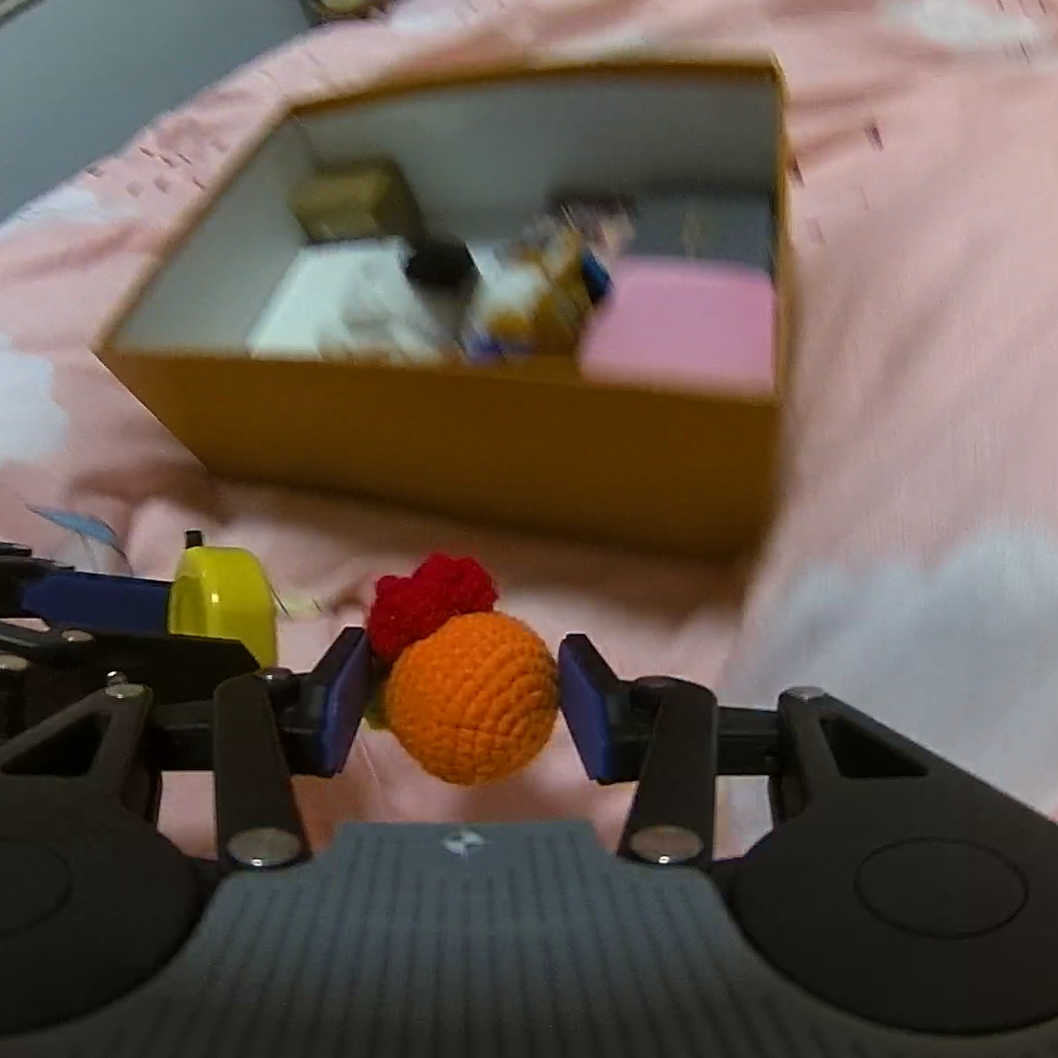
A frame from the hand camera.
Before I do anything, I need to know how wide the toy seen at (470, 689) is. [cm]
I'd say 3.5 centimeters.
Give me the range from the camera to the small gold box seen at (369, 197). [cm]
Around 37.5 centimeters.
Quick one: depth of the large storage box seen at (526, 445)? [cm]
Somewhere near 24.8 centimeters.
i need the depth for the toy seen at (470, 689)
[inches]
About 4.9 inches.
